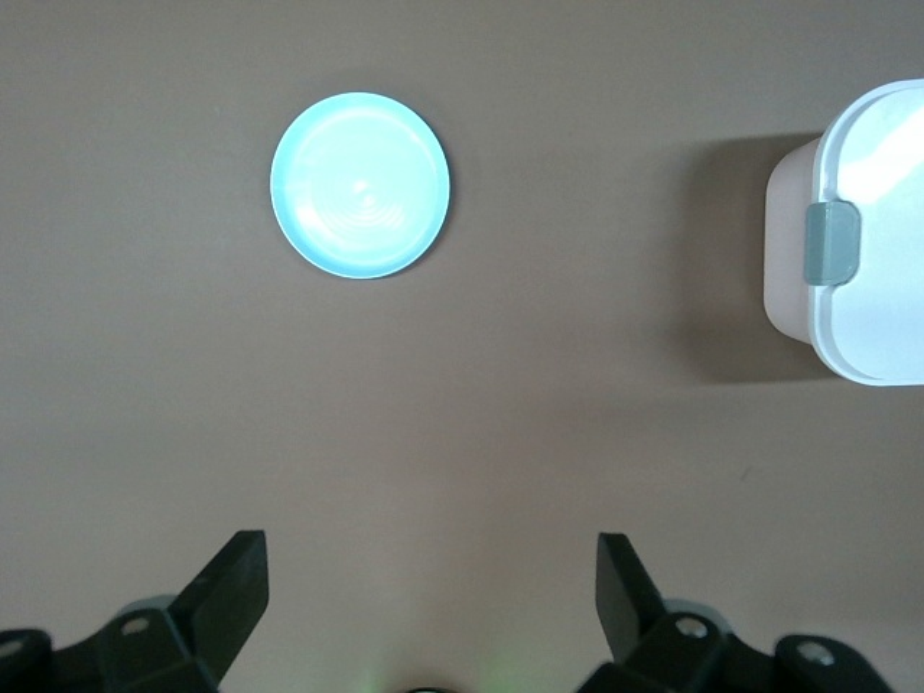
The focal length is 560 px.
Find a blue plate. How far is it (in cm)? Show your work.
Location: (361, 172)
Edge pixels: (359, 93), (359, 277)
Span in the image = 277 − 93 = 184 px
Real span ≈ 18.5 cm
Distance = focal length × real span ÷ span in the image = 560 × 18.5 ÷ 184 = 56.3 cm
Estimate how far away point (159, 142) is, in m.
0.585
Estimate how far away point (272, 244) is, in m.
0.600
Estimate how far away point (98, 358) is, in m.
0.625
